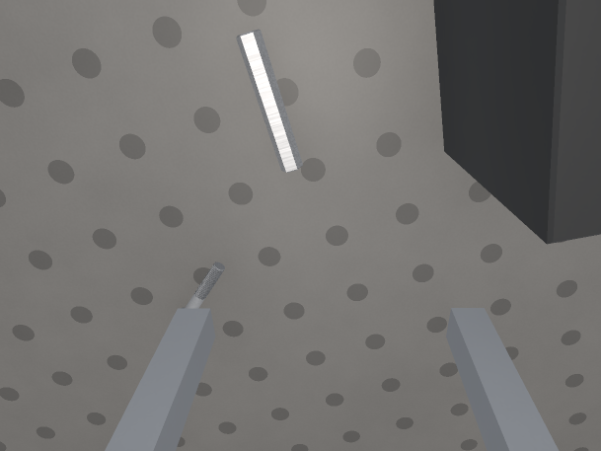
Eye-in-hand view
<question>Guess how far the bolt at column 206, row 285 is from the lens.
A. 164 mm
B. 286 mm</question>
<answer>A</answer>
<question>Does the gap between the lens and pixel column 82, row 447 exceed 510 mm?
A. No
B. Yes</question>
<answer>A</answer>
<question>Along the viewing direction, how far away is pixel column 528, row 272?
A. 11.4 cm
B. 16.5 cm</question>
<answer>B</answer>
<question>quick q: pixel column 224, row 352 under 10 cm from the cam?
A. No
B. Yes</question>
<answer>A</answer>
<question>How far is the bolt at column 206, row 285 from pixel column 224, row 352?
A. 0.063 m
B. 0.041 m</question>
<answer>B</answer>
